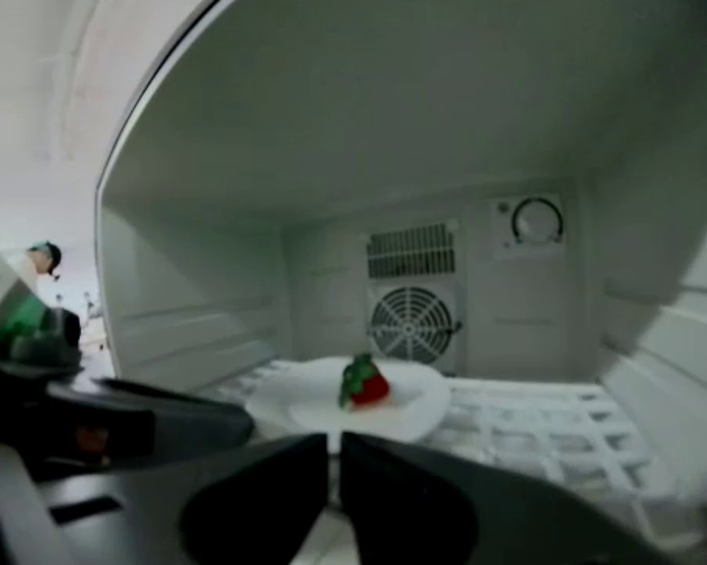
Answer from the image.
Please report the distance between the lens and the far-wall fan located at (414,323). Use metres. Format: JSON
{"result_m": 0.222}
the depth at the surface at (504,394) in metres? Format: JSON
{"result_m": 0.156}
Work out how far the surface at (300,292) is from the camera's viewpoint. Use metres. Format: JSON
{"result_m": 0.296}
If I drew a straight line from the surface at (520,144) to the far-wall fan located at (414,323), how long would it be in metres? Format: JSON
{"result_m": 0.168}
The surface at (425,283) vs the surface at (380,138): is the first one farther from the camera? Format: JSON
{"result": true}
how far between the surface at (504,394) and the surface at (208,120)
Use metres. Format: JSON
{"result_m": 0.262}
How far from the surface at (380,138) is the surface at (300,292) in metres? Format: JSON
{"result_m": 0.206}
